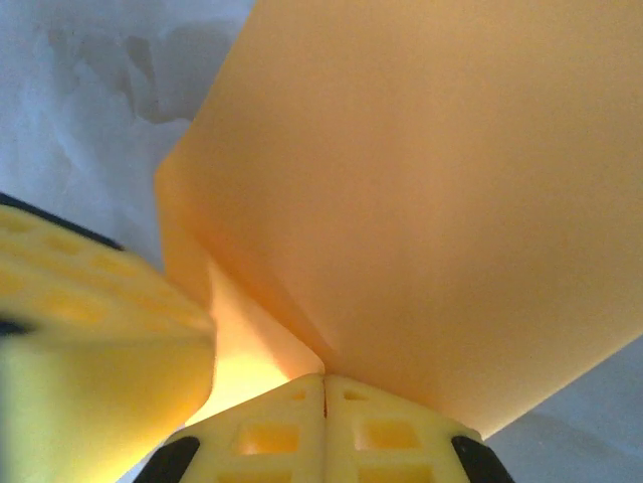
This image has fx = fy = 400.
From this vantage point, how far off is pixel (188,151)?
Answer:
roughly 4.1 in
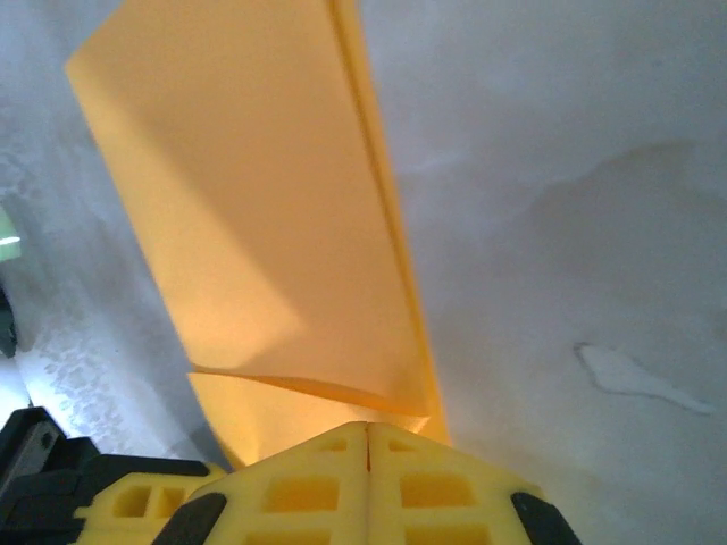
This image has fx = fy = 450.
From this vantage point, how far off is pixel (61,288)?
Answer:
roughly 10.5 in
